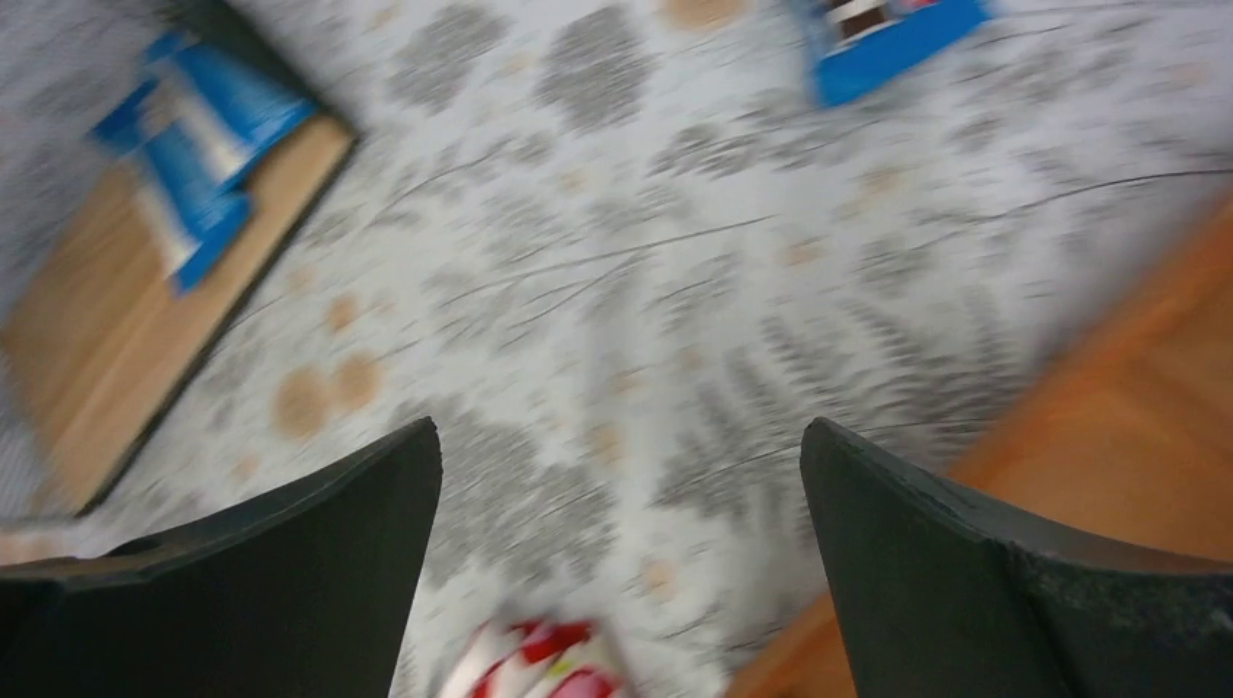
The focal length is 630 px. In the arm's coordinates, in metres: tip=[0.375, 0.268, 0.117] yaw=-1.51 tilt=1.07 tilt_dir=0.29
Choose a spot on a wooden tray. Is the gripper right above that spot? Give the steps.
Wooden tray: at (1107, 454)
Where the gripper would land: (729, 439)
Offset right in the picture ≈ 0.124 m
Offset up in the picture ≈ -0.007 m
Picture right, in the arm's axes = (cos(yaw), sin(yaw)) = (cos(-1.51), sin(-1.51)) = (0.061, -0.998)
Picture up, in the arm's axes = (-sin(yaw), cos(yaw)) = (0.998, 0.061)
Move = offset right * picture right + offset up * picture up = 0.124 * (0.061, -0.998) + (-0.007) * (0.998, 0.061) = (0.001, -0.124) m
Target = tip + move = (0.375, 0.268) + (0.001, -0.124) = (0.376, 0.144) m
Distance to move = sqrt(0.001^2 + (-0.124)^2) = 0.124 m
Lined up (within 0.02 m)? 0.124 >= 0.02, so no
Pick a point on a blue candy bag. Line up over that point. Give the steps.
Blue candy bag: at (194, 211)
Where the gripper would land: (729, 439)
Offset right in the picture ≈ -0.280 m
Offset up in the picture ≈ 0.126 m
Picture right, in the arm's axes = (cos(yaw), sin(yaw)) = (cos(-1.51), sin(-1.51)) = (0.061, -0.998)
Picture up, in the arm's axes = (-sin(yaw), cos(yaw)) = (0.998, 0.061)
Move = offset right * picture right + offset up * picture up = -0.280 * (0.061, -0.998) + 0.126 * (0.998, 0.061) = (0.109, 0.287) m
Target = tip + move = (0.375, 0.268) + (0.109, 0.287) = (0.484, 0.555) m
Distance to move = sqrt(0.109^2 + 0.287^2) = 0.307 m
Lined up to begin with (within 0.02 m)? 0.307 >= 0.02, so no
